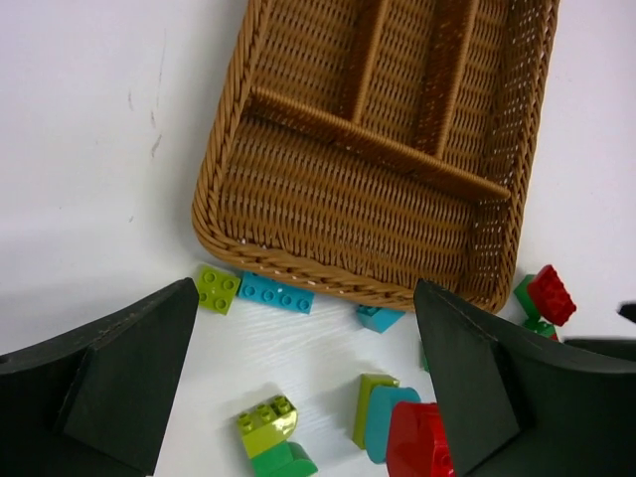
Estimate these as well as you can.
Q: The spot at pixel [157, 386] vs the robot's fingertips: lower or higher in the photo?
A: In the photo, the spot at pixel [157, 386] appears lower than the robot's fingertips.
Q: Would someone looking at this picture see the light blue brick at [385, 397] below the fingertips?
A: Yes.
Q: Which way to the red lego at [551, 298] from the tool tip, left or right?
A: Right for the red lego at [551, 298].
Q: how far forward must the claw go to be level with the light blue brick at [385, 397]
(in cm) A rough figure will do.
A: That'd be 3 cm.
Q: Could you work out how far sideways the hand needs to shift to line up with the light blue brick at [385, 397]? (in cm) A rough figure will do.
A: Should be 6 cm to the right.
